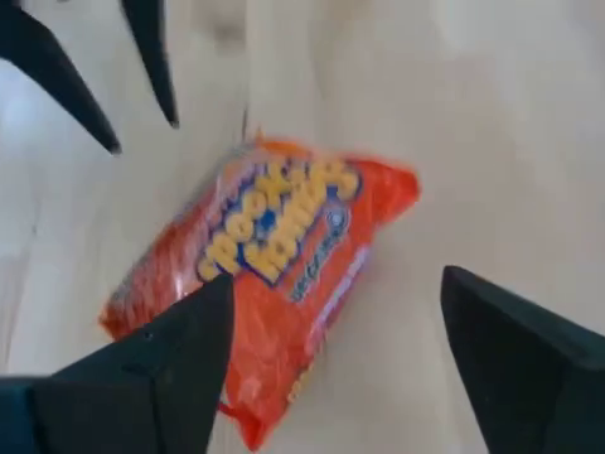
How far forward along the gripper's pointing direction does the packet at [269, 264] sit relative to the gripper's fingertips?
6.6 cm
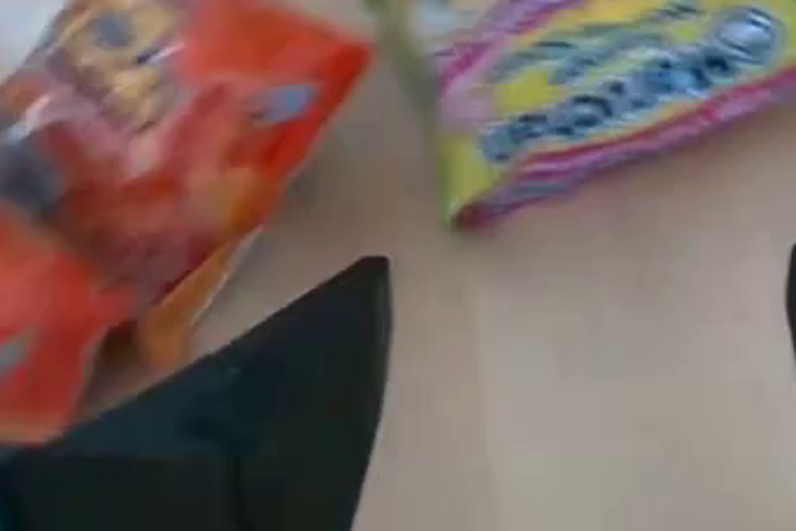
How far forward along the gripper's pointing direction does the light green packet at [617, 26] sit relative to the gripper's fingertips?
14.0 cm
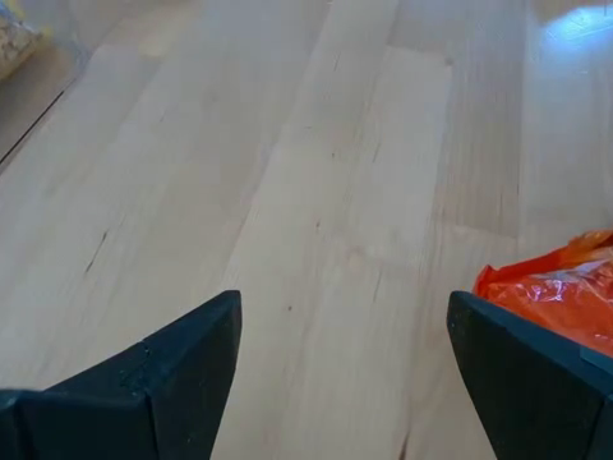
How far forward along the gripper's pointing direction does the red-orange packet at [589, 300] sit relative to the gripper's fingertips?
4.4 cm
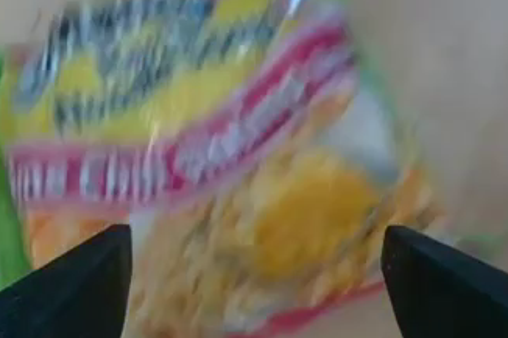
How far forward along the gripper's pointing direction does the green packet at [206, 183] sit relative to the gripper's fingertips?
3.3 cm
